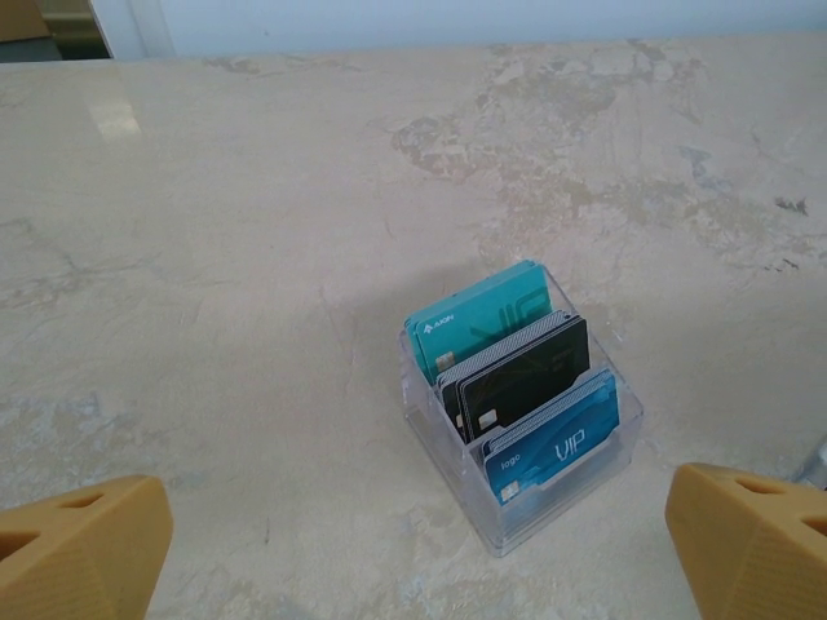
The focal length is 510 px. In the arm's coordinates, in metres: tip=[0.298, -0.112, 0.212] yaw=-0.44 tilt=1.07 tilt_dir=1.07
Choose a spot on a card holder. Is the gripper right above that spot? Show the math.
Card holder: pixel (507, 522)
Going straight down, the gripper lands at: (369, 594)
Offset right in the picture ≈ 0.066 m
Offset up in the picture ≈ 0.030 m
Picture right, in the arm's axes = (cos(yaw), sin(yaw)) = (cos(-0.44), sin(-0.44)) = (0.905, -0.426)
Picture up, in the arm's axes = (-sin(yaw), cos(yaw)) = (0.426, 0.905)
Move = offset right · picture right + offset up · picture up = 0.066 · (0.905, -0.426) + 0.030 · (0.426, 0.905) = (0.073, -0.001) m
Goal = tip + move = (0.298, -0.112) + (0.073, -0.001) = (0.371, -0.113) m
Distance to move = √(0.073² + (-0.001)²) = 0.073 m
Lined up (within 0.02 m)? 0.073 ≥ 0.02, so no
